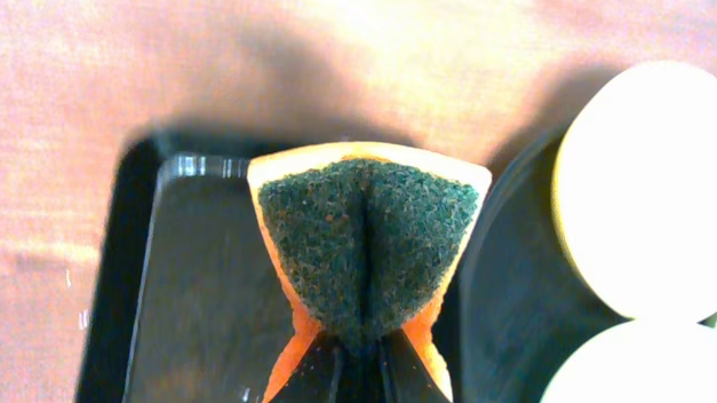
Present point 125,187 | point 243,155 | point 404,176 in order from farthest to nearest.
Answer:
point 243,155 > point 125,187 > point 404,176

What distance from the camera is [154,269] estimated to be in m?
0.213

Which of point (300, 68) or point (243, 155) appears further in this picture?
point (300, 68)

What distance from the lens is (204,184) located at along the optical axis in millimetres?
229

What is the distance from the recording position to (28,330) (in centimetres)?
19.6

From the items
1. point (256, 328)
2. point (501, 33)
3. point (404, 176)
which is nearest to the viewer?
point (404, 176)

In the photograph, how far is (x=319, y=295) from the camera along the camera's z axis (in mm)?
81

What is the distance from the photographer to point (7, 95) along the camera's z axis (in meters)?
0.219

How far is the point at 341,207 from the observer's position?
0.081 meters

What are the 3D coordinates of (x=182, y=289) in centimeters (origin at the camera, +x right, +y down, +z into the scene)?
(-10.2, 5.1, 21.4)

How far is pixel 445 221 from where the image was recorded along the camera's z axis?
8.3cm

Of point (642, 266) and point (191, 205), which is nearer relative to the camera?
point (191, 205)

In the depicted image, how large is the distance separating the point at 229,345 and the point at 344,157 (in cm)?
17.5

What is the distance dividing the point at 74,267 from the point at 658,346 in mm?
385

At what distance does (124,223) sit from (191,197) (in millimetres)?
43

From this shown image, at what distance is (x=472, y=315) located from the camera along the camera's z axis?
0.814 feet

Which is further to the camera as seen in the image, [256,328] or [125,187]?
[256,328]

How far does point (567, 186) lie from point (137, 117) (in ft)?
0.951

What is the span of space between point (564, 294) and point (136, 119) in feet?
1.030

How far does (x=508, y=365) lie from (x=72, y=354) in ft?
0.852

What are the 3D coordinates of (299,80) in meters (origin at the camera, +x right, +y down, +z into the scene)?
(-0.042, -0.085, 0.261)

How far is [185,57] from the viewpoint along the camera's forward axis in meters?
0.247

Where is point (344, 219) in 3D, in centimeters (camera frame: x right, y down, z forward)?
(-0.3, 0.4, 8.1)
